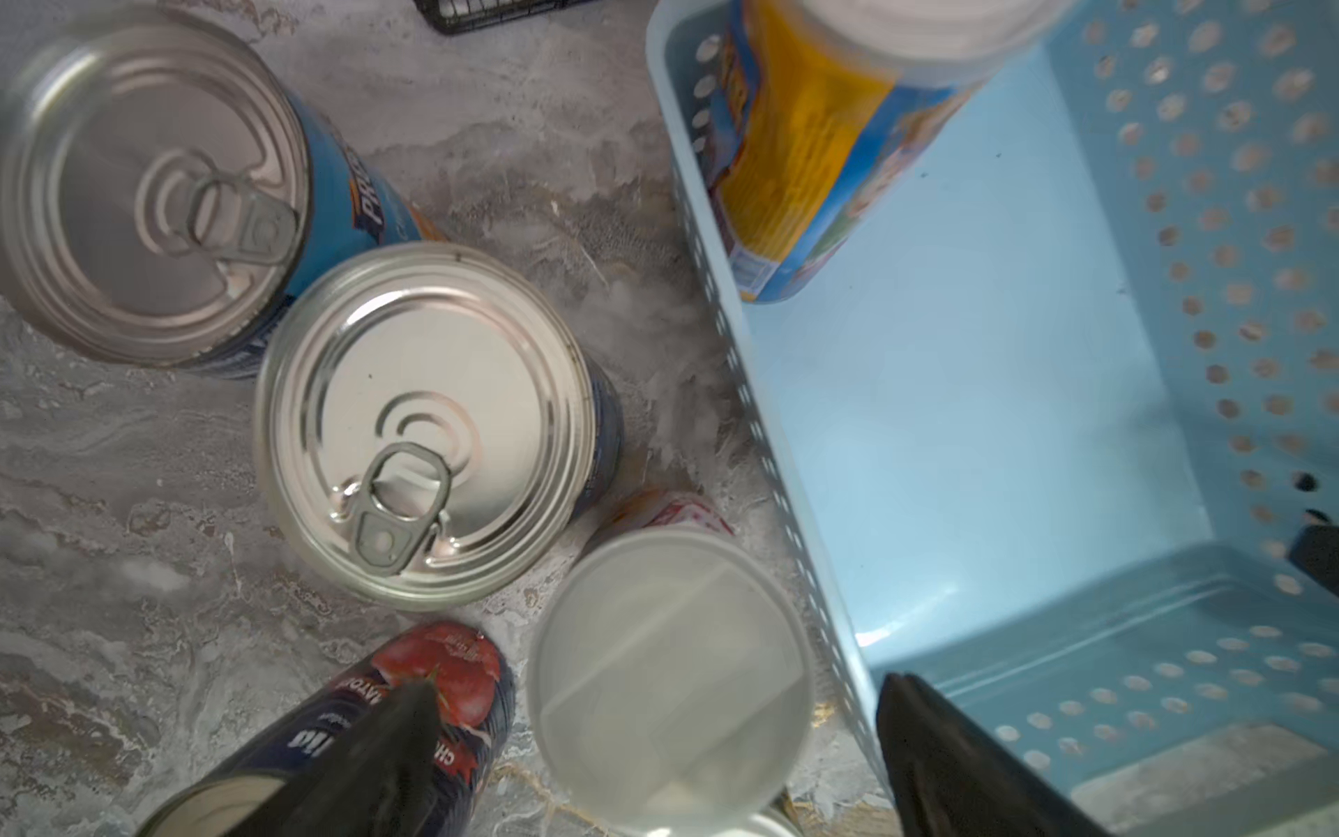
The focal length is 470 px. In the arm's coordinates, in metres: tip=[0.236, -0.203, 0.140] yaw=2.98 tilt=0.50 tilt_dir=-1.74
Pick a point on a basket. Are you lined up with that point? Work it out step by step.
Basket: at (1039, 393)
Where the gripper would land: (657, 676)
Error right in the picture ≈ 0.183 m
Error up in the picture ≈ 0.070 m
Picture right, in the arm's axes = (cos(yaw), sin(yaw)) = (cos(2.98), sin(2.98)) = (-0.987, 0.161)
Picture up, in the arm's axes = (-sin(yaw), cos(yaw)) = (-0.161, -0.987)
Move = error right × picture right + error up × picture up = 0.183 × (-0.987, 0.161) + 0.070 × (-0.161, -0.987) = (-0.192, -0.040) m
Goal = tip + move = (0.236, -0.203) + (-0.192, -0.040) = (0.044, -0.243) m
Distance to move = √((-0.192)² + (-0.040)²) = 0.196 m
Lined up (within 0.02 m)? 0.196 ≥ 0.02, so no
